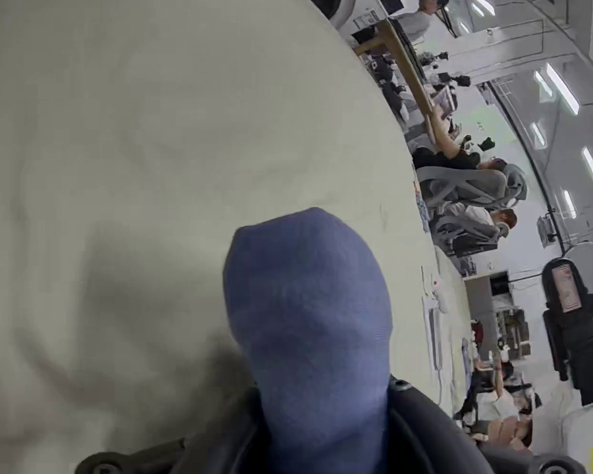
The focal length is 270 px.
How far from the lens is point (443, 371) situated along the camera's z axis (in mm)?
607

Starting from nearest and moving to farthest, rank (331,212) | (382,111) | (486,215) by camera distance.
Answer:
(331,212), (382,111), (486,215)

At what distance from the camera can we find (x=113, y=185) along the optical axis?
13.0 centimetres

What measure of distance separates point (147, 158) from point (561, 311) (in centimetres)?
33.4

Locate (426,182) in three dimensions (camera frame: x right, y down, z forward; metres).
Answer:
(0.754, -0.331, 1.440)

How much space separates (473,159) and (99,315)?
62.94 inches

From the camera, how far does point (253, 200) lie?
8.79 inches

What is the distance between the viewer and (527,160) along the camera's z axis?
5.979m

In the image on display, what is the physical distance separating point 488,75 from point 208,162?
24.897 ft

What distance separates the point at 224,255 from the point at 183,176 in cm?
6.1

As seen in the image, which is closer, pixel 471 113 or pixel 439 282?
pixel 439 282

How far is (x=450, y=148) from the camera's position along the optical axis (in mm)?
1271

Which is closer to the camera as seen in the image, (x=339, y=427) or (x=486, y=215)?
(x=339, y=427)

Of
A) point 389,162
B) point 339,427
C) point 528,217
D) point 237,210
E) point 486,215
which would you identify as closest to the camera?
point 339,427

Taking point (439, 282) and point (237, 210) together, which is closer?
point (237, 210)

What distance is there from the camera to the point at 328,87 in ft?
1.533

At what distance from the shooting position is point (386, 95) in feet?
12.115

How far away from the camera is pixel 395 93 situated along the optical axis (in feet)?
12.075

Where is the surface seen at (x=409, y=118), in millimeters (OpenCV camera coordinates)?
(1795, -1977, 3912)

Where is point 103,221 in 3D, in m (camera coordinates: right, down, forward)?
(-0.103, -0.010, 0.122)

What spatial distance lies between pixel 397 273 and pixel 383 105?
77.4cm

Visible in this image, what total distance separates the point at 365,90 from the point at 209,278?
0.812 metres

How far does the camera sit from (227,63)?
240 millimetres
